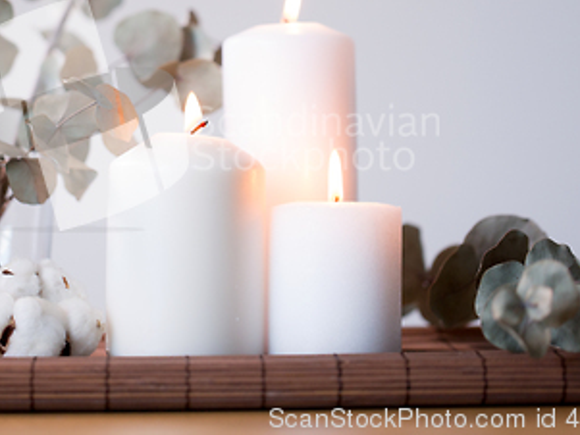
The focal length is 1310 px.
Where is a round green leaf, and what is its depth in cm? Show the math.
Position in the image: (411, 268)
Opposite edges: (405, 314), (411, 224)
Apparent size = √((411 - 405)² + (314 - 224)²) = 90 px
True size ≈ 5.1 cm
Depth = focal length × true size / apparent size = 1310 × 5.1 / 90 = 74.2 cm
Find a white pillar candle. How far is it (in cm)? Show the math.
Position in the image: (185, 249)
Opposite edges: (182, 355), (187, 106)
Apparent size = √((187 - 182)² + (355 - 106)²) = 249 px
True size ≈ 11.2 cm
Depth = focal length × true size / apparent size = 1310 × 11.2 / 249 = 58.9 cm
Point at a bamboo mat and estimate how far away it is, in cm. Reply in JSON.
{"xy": [226, 380], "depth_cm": 54.6}
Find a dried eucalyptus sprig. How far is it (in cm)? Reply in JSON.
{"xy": [513, 287], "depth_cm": 54.2}
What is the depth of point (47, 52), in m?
0.70
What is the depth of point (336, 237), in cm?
58.7
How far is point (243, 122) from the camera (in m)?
0.65
